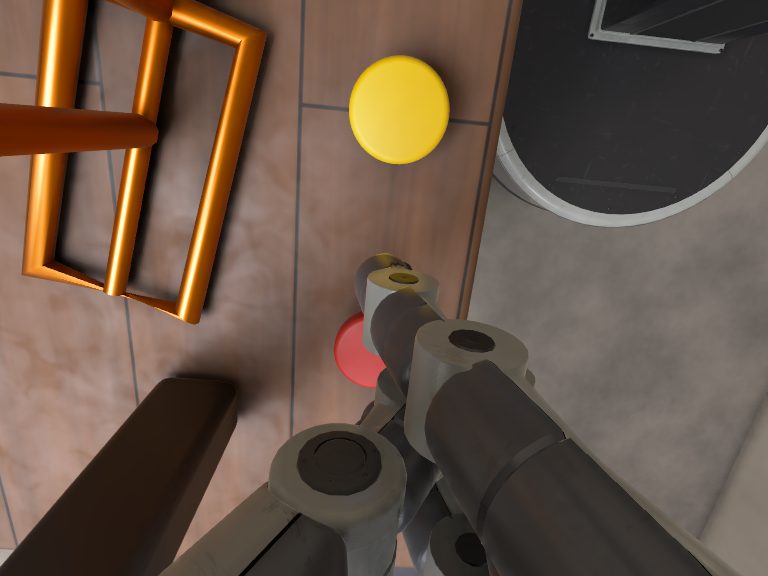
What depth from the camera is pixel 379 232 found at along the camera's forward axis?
29.5 cm

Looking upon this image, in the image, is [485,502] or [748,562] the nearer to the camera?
[485,502]

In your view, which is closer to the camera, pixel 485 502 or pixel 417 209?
pixel 485 502

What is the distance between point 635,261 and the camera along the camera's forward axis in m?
1.17

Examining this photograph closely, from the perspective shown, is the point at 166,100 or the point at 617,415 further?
the point at 617,415

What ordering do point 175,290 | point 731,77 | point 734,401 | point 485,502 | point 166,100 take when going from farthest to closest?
point 734,401
point 731,77
point 175,290
point 166,100
point 485,502

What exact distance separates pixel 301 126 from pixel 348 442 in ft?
0.74

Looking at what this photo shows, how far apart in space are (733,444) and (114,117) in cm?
183.4

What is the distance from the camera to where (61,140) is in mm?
181

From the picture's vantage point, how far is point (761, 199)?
112.3 cm

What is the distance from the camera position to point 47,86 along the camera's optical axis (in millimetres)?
242

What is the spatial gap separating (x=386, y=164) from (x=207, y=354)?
0.632 feet

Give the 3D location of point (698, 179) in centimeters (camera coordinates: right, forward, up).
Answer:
(61.8, 84.2, 21.3)

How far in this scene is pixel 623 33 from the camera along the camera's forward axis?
73.5cm

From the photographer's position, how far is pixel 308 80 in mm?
262

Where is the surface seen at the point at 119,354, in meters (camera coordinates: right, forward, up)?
(-0.198, 0.321, -0.050)

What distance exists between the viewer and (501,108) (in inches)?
10.72

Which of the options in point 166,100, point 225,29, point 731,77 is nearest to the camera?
point 225,29

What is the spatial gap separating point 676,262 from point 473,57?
1.19 metres

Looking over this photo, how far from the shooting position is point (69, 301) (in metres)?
0.31

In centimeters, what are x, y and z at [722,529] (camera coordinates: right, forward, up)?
(114.3, 144.7, -81.5)

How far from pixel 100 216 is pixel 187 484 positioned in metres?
0.18

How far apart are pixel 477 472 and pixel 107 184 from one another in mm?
305
